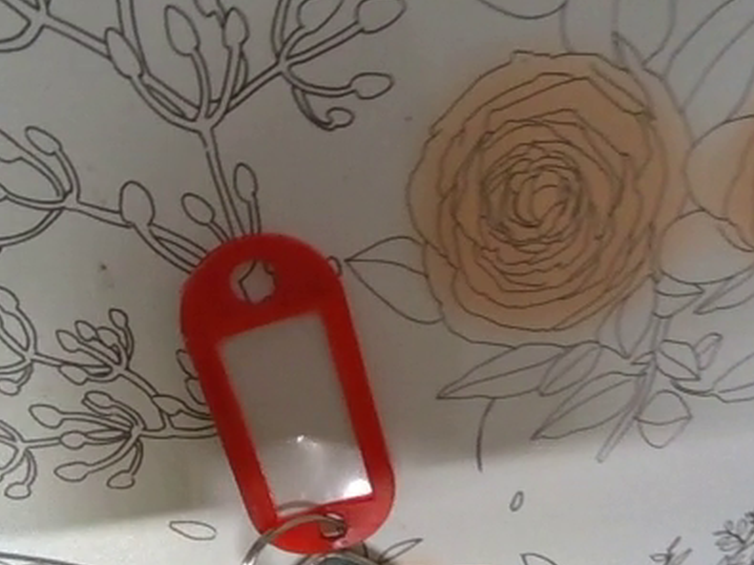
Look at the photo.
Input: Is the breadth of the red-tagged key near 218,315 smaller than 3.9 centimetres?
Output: yes
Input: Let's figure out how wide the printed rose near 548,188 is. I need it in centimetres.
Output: roughly 4.0 centimetres
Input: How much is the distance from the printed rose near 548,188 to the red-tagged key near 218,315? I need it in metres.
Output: roughly 0.048 metres
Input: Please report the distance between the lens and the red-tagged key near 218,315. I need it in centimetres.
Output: roughly 9.8 centimetres
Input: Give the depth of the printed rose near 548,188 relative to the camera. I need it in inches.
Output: roughly 4.0 inches
